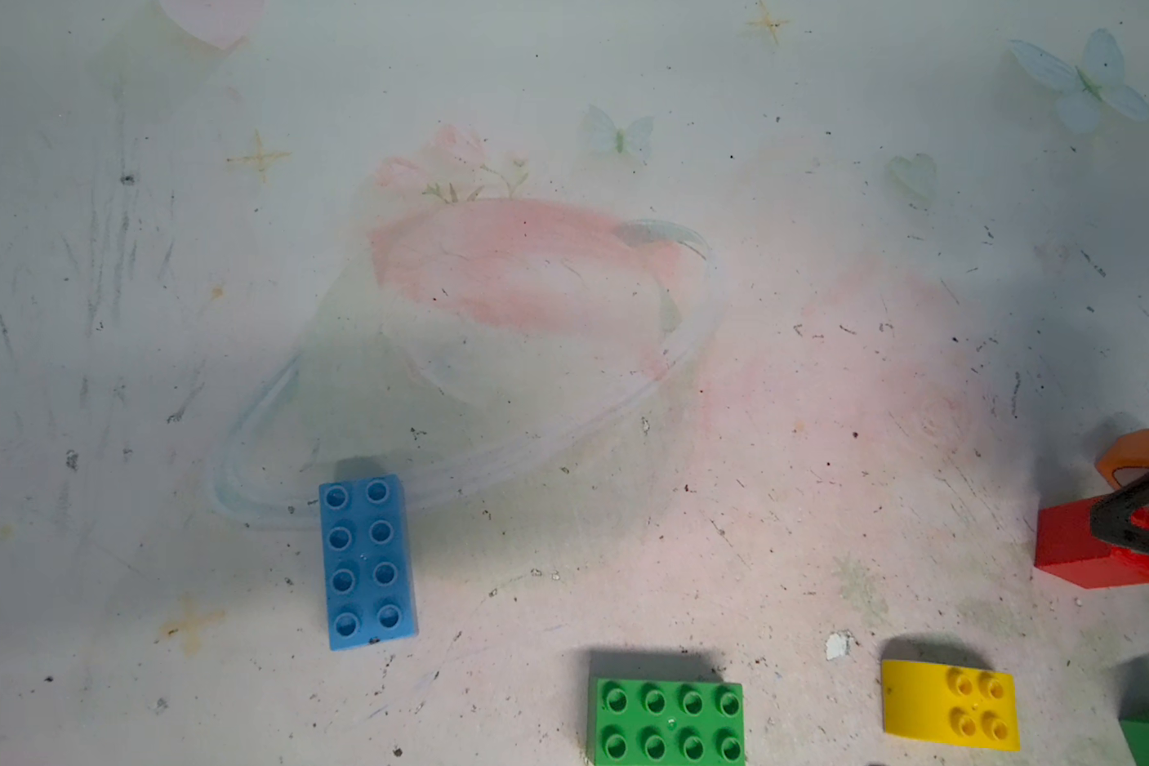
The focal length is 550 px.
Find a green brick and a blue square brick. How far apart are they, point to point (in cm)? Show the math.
Green brick: at (659, 722), depth ≈ 22.4 cm
Blue square brick: at (370, 609), depth ≈ 21.8 cm
Difference in the image plane ≈ 12.4 cm
Depth difference = 22.4 - 21.8 = 0.6 cm
Distance = √(difference in the image plane² + depth difference²) = √(12.4² + 0.6²) = 12.4 cm
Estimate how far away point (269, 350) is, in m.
0.258
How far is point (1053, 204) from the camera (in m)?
0.369
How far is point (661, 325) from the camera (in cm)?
29.6
